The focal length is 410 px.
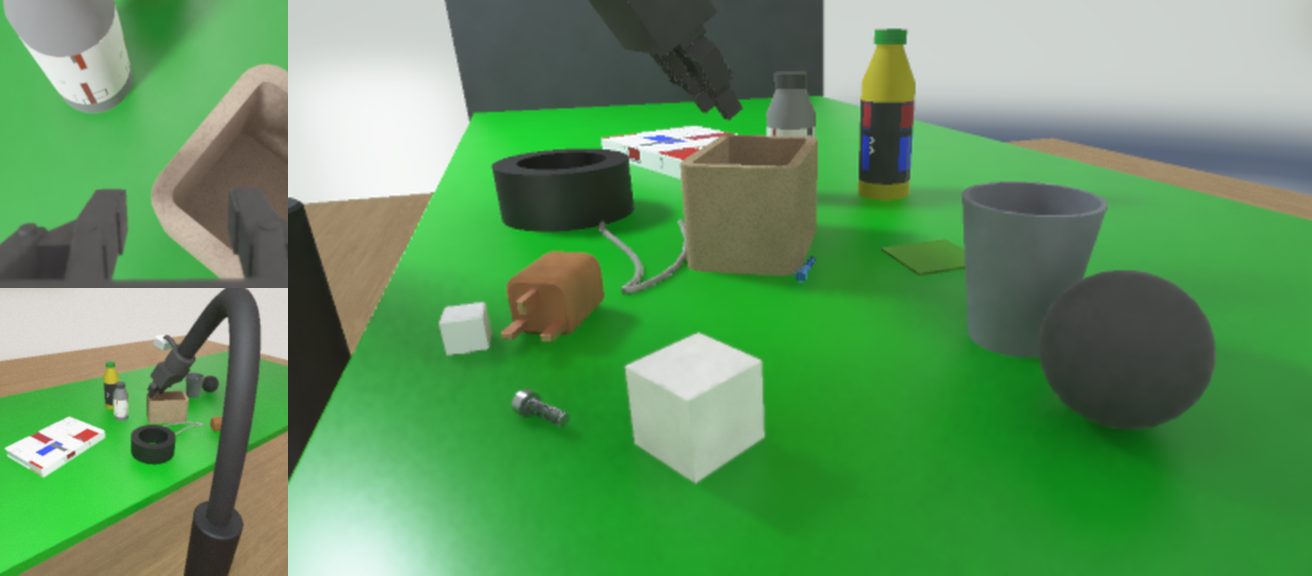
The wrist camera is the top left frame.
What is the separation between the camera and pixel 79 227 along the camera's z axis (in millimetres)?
105

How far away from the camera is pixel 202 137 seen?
0.17 metres

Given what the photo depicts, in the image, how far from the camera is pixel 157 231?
0.23 metres

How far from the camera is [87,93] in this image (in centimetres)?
22.5

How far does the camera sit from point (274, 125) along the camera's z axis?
202mm
